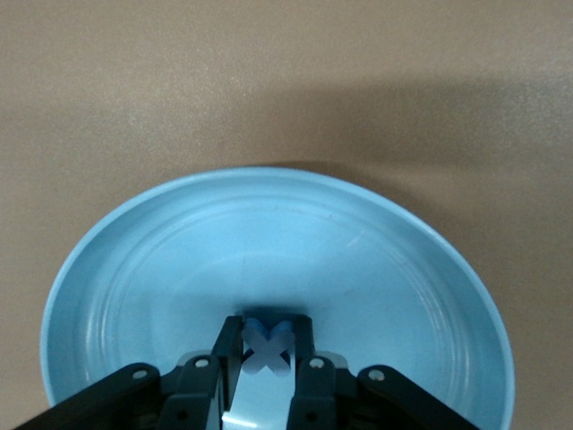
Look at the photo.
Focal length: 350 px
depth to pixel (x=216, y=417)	99 mm
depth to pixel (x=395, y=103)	135 mm
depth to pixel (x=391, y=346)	159 mm
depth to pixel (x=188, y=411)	87 mm
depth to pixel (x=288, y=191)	134 mm
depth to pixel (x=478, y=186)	141 mm
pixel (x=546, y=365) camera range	160 mm
